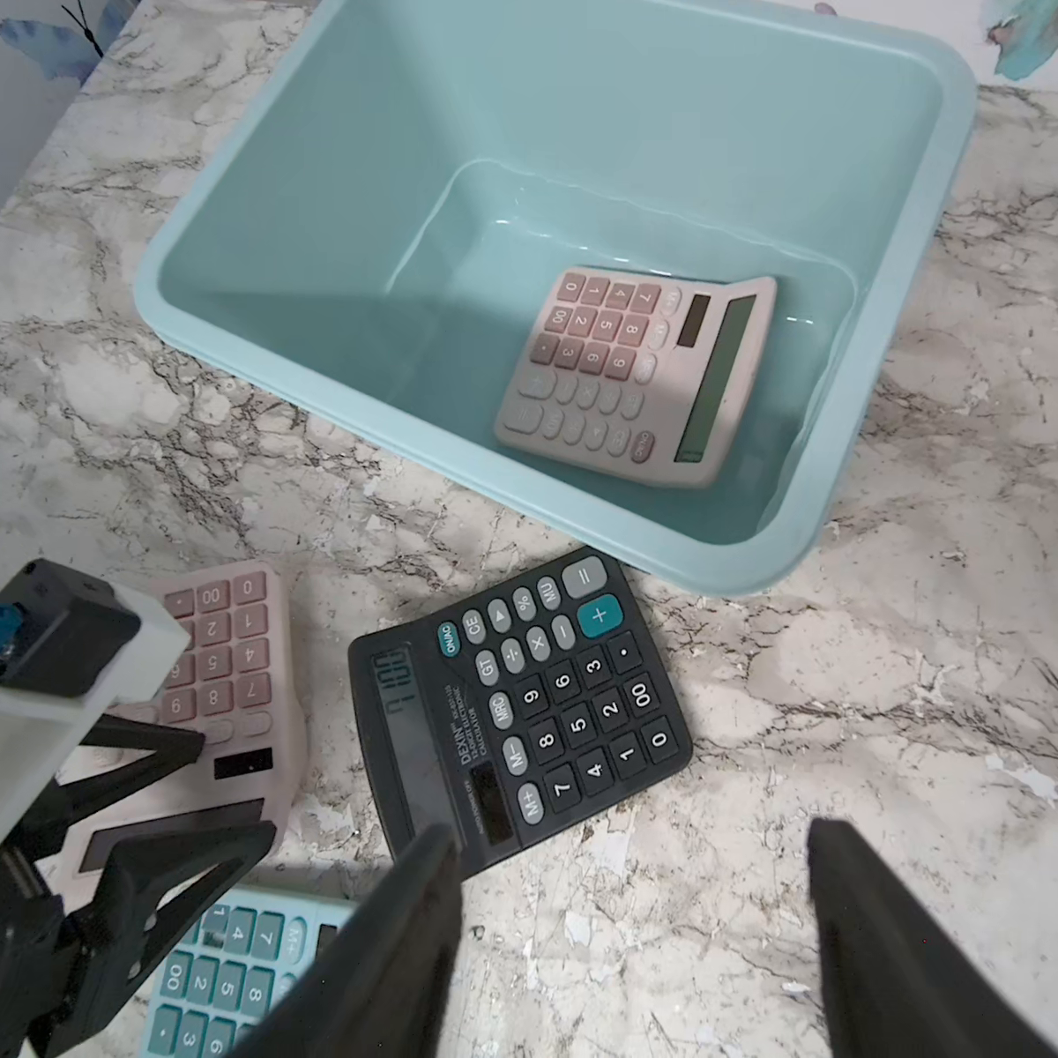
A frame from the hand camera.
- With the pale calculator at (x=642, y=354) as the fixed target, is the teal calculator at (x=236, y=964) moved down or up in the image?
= up
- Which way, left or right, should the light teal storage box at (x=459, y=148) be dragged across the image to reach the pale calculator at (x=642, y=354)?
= right
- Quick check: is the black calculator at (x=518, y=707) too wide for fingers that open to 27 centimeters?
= No.
